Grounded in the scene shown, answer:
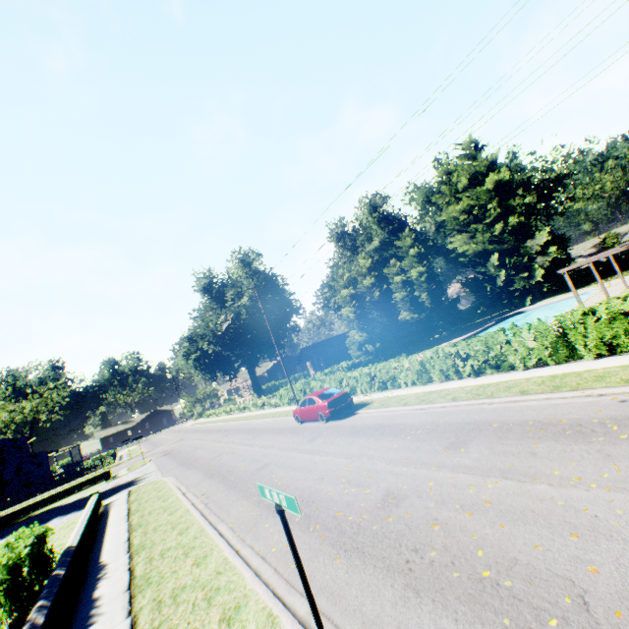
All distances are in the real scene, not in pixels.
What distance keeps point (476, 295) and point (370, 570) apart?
4575 centimetres

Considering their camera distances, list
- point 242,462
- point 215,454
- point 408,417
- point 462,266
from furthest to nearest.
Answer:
point 462,266 → point 215,454 → point 242,462 → point 408,417

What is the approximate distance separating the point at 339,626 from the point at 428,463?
4.56 metres

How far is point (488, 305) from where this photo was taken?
46.0 metres

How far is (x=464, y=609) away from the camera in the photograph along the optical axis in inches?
154

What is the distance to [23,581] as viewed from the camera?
7.10 m

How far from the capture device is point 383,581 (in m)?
4.84

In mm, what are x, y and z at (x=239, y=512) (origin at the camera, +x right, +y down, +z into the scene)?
(-2312, 6090, 9672)

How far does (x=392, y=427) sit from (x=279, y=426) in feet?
39.7

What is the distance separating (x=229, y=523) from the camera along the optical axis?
30.1 feet

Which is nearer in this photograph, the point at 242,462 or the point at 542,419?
the point at 542,419

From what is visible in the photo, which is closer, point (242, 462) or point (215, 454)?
point (242, 462)

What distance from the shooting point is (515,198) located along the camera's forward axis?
135 feet

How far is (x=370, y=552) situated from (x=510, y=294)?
45.7 m

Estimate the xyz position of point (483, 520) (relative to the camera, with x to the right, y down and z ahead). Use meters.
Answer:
(2.84, 3.47, 5.30)

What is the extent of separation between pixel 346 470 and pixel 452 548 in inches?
198

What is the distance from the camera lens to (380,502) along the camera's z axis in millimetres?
7098

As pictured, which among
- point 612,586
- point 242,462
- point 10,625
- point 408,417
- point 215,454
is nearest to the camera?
point 612,586

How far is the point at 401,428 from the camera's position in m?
11.6

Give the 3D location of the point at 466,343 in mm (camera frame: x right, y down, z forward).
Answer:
(7016, 1340, 14531)

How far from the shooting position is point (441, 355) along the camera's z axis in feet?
50.8

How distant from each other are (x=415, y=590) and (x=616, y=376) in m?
8.39

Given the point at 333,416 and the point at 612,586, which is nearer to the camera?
the point at 612,586
